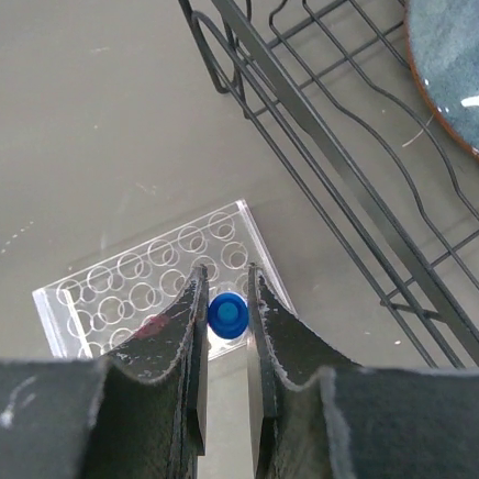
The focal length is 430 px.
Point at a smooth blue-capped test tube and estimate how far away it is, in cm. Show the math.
Position in the image: (229, 319)
Edge pixels: (228, 292), (228, 338)
Span in the image = 338 − 292 = 46 px
Physical span ≈ 1.4 cm
Depth = focal length × physical span / span in the image = 430 × 1.4 / 46 = 13.1 cm
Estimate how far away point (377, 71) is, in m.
0.290
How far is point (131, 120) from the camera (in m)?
0.298
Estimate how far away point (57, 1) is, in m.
0.321
